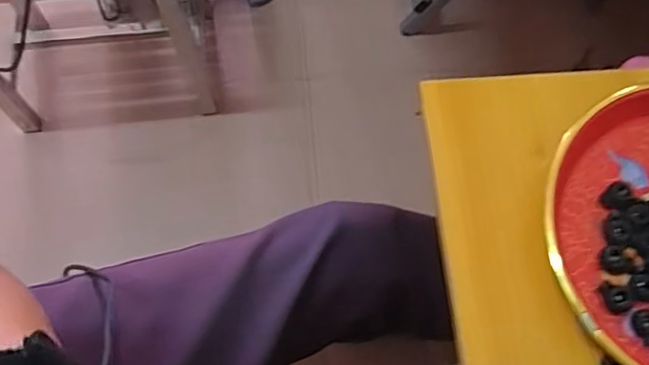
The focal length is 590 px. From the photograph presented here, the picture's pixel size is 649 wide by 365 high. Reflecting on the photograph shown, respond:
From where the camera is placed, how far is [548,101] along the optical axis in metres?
0.409

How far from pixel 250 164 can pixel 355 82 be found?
224 mm

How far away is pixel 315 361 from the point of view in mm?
818

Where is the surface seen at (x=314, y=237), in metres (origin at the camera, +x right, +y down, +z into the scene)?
(-0.008, 0.053, 0.560)

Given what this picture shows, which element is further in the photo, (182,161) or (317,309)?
(182,161)

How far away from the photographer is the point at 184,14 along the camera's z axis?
1.059 m

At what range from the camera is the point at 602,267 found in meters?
0.366

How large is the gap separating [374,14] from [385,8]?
0.92 inches

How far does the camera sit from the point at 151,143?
951mm

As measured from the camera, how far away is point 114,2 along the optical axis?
1024 millimetres

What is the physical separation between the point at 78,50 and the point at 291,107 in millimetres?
373

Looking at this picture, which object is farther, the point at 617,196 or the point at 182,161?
the point at 182,161

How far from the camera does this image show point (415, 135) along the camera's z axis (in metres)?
0.943

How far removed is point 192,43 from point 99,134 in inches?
8.73

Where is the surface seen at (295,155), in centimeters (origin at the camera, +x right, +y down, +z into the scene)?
(-4.3, -4.2, 94.4)

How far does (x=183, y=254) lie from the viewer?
55.5cm

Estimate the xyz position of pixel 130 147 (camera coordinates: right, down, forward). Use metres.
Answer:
(-0.301, -0.054, 0.948)

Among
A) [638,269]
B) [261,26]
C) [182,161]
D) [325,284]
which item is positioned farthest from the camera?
[261,26]

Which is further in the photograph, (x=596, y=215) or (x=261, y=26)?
(x=261, y=26)

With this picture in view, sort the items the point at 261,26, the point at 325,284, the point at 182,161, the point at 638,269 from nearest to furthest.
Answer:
the point at 638,269 < the point at 325,284 < the point at 182,161 < the point at 261,26

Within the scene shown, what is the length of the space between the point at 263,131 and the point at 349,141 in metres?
0.140

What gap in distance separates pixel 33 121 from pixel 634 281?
0.892 metres

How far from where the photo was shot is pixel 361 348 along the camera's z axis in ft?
2.689
